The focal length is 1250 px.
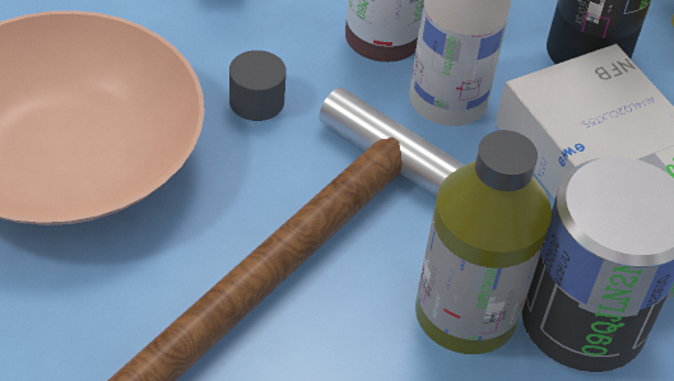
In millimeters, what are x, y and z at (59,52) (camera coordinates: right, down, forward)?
(-182, -90, 823)

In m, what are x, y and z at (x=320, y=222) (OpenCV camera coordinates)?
(-0.010, 0.019, 0.743)

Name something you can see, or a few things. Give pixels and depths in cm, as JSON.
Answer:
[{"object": "can", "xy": [608, 263], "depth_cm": 63.6}, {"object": "bottle", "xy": [461, 27], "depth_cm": 76.6}]

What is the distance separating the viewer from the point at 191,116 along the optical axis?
77.8 centimetres

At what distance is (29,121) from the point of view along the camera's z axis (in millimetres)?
805

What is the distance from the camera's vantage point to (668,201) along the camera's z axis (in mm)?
657

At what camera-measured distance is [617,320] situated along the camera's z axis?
0.671 m

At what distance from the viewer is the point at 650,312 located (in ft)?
2.219

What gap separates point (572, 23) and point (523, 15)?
0.070 m

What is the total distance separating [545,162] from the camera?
2.600 feet

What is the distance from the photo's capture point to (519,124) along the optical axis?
808mm

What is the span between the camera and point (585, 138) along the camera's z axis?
0.778m
